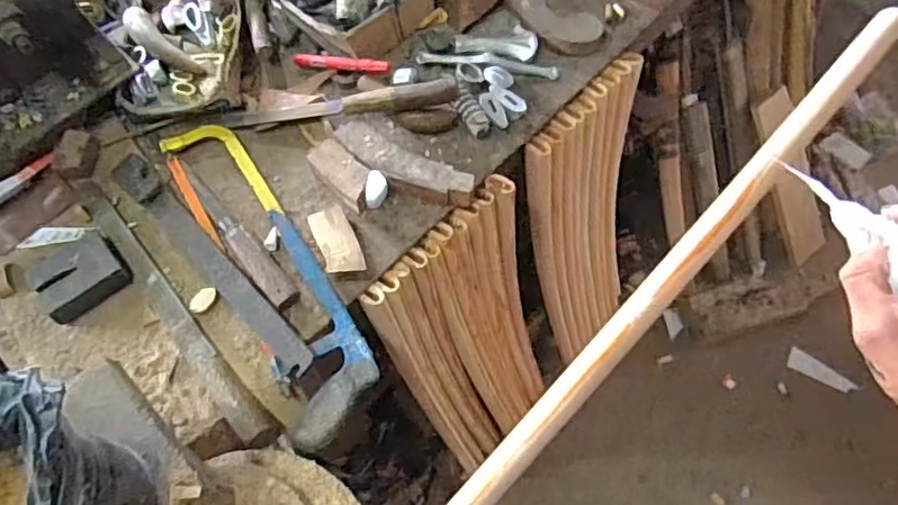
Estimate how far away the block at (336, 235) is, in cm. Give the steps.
Endpoints: (325, 208), (350, 272)
Physical span ≈ 7.9 cm
Apparent span = √((350 - 325)² + (272 - 208)²) = 69 px
Focal length ≈ 650 px
Depth = focal length · physical span / apparent span = 650 · 7.9 / 69 = 74.4 cm
